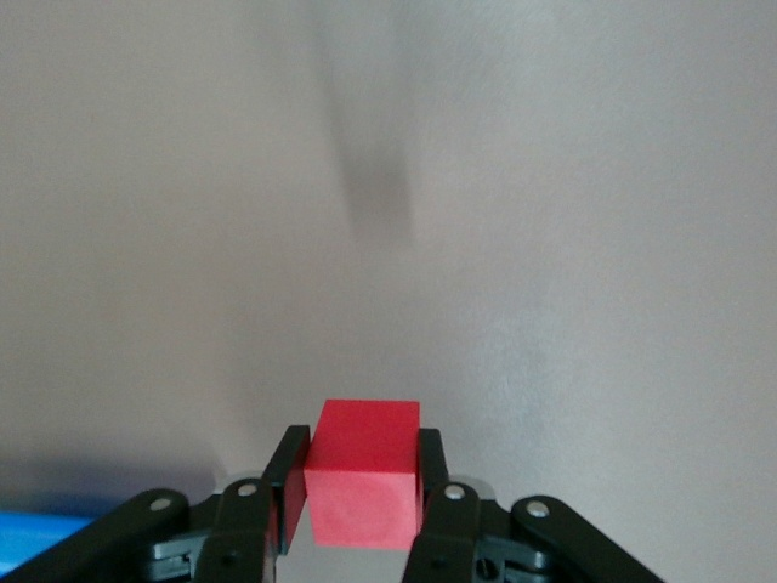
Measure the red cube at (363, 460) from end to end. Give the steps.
Actual size: about 4.5 cm
Edges: (363, 401), (363, 547)
Size in the image = 547 - 401 = 146 px
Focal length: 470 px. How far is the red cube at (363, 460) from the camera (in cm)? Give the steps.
Distance from the camera = focal length * actual size / size in the image = 470 * 4.5 / 146 = 14.5 cm
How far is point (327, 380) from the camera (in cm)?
31.3
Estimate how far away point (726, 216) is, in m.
0.236
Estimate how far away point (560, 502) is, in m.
0.112
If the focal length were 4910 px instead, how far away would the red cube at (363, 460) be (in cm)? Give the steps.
Distance from the camera = focal length * actual size / size in the image = 4910 * 4.5 / 146 = 151.3 cm
